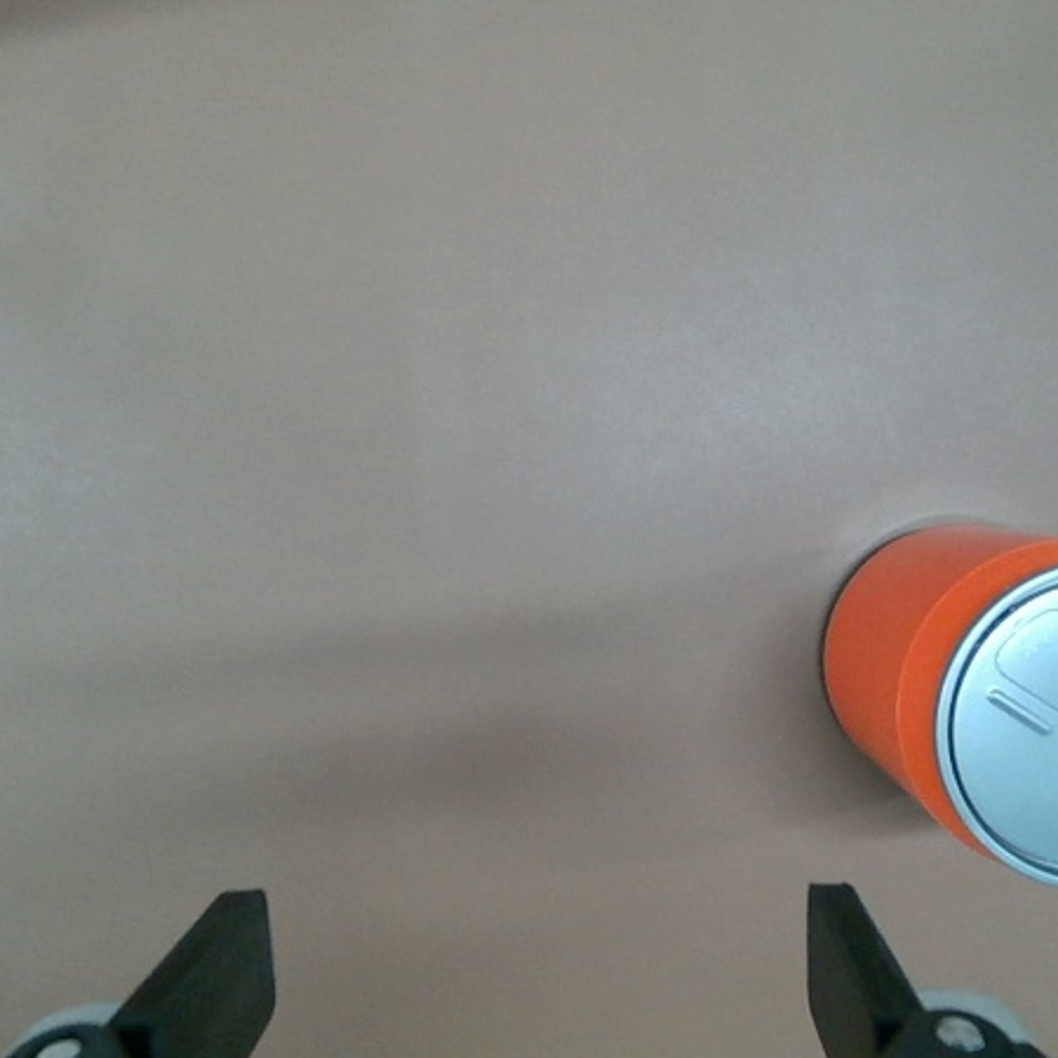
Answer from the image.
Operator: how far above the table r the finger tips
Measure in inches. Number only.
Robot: 18.9
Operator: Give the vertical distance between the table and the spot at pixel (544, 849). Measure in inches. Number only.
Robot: 0.0
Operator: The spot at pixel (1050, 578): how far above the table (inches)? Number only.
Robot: 7.7
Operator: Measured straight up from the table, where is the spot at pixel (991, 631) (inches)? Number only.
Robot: 7.7
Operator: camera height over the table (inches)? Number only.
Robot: 25.1
